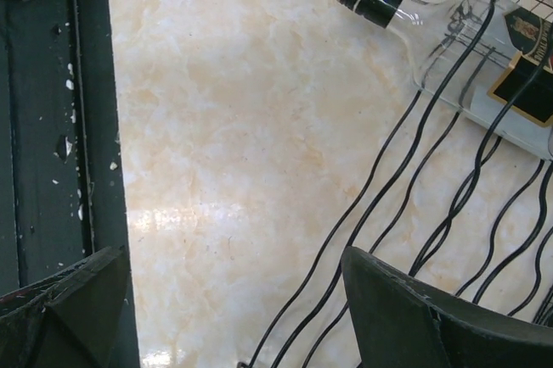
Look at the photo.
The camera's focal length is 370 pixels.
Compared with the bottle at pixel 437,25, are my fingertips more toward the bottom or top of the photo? Bottom.
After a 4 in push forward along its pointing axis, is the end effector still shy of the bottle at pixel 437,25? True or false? True.
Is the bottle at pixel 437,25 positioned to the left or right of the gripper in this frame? Right.
